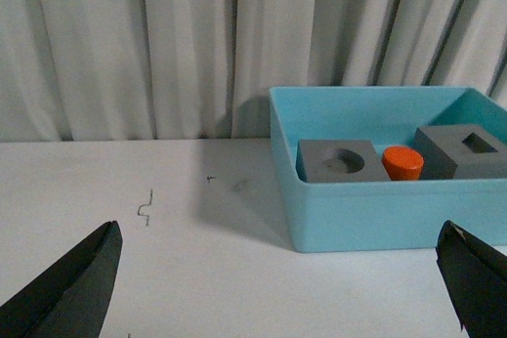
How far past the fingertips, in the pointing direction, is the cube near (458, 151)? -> 323 mm in the pointing direction.
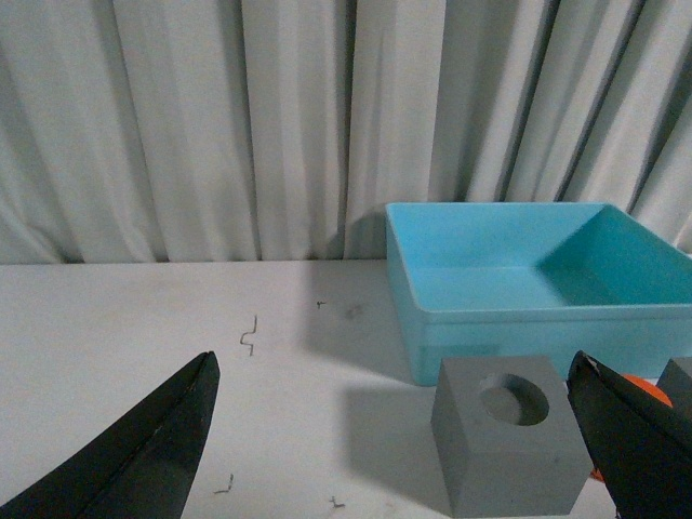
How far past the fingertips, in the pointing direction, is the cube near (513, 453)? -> 101 mm in the pointing direction.
